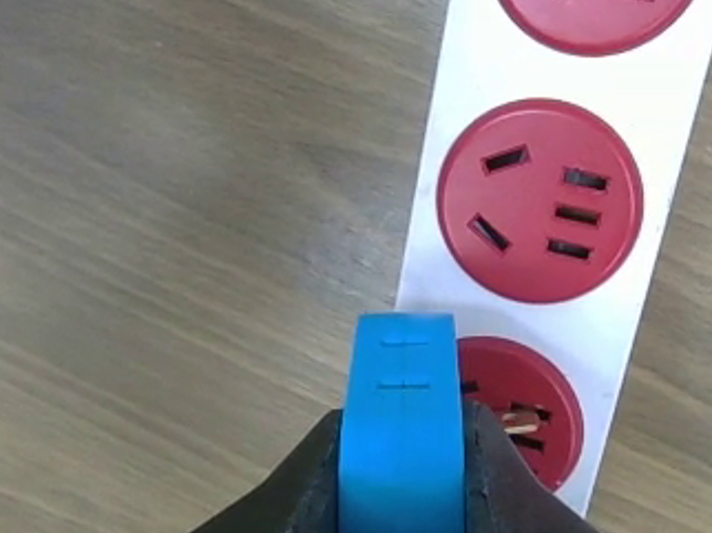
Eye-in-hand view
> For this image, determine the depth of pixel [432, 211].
0.16 meters
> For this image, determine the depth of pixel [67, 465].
0.24 meters
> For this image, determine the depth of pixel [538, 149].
0.15 meters
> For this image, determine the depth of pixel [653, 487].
0.19 meters
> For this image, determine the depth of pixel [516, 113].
0.15 meters
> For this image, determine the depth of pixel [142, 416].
0.23 meters
